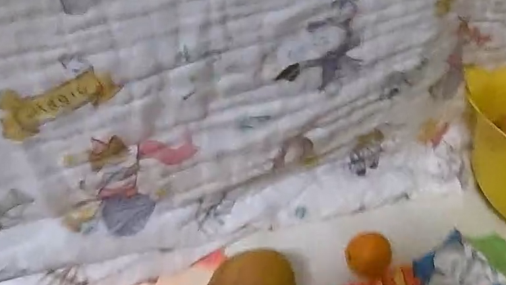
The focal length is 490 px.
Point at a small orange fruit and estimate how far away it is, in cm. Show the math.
Location: (368, 254)
Endpoints: (344, 255), (391, 255)
Size in pixels = 391 - 344 = 47 px
Actual size: about 3.5 cm
Depth = focal length * actual size / size in pixels = 490 * 3.5 / 47 = 36.5 cm
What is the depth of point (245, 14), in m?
0.278
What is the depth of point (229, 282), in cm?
29.6
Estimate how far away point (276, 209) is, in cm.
39.0
